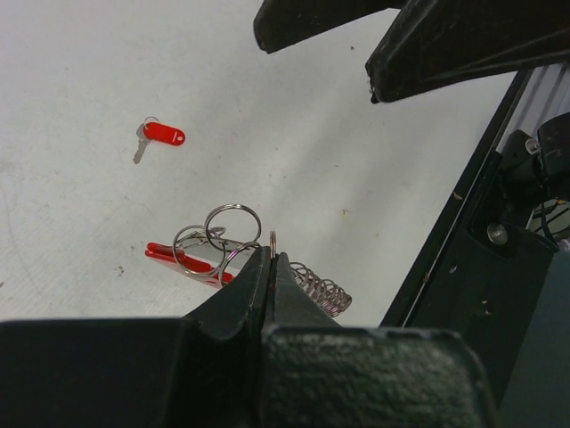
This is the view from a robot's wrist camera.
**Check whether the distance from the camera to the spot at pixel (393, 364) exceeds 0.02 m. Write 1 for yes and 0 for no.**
1

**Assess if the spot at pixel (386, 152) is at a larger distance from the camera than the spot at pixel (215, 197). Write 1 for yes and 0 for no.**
1

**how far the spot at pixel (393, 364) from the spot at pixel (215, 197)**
0.389 m.

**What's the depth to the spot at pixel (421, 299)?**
0.424 m.

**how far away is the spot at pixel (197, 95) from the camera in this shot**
0.444 m.

